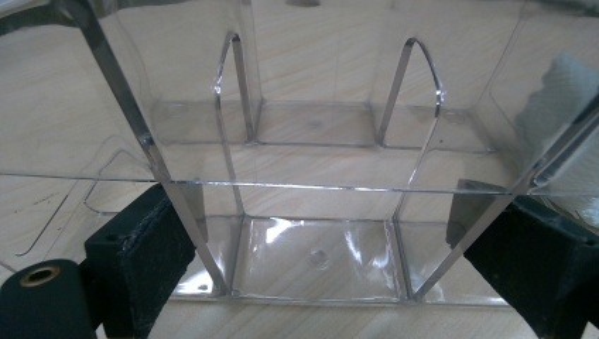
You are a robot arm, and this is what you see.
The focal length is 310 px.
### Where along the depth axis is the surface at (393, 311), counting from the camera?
5.0 inches

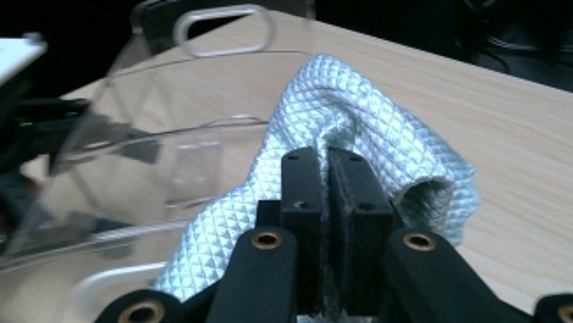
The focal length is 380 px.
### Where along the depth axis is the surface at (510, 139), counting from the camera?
14.0 inches

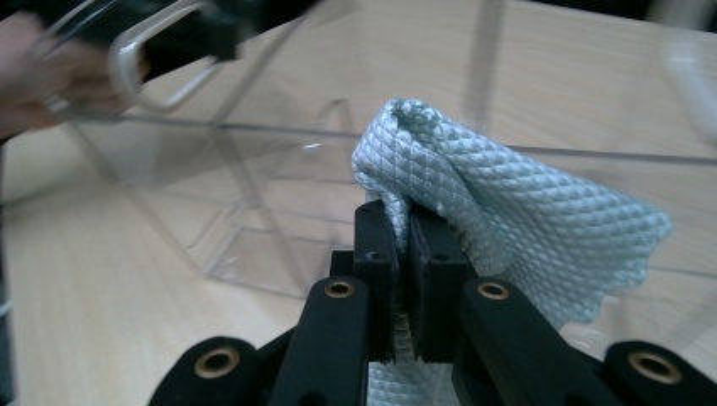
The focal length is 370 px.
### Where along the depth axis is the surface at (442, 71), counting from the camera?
14.8 inches

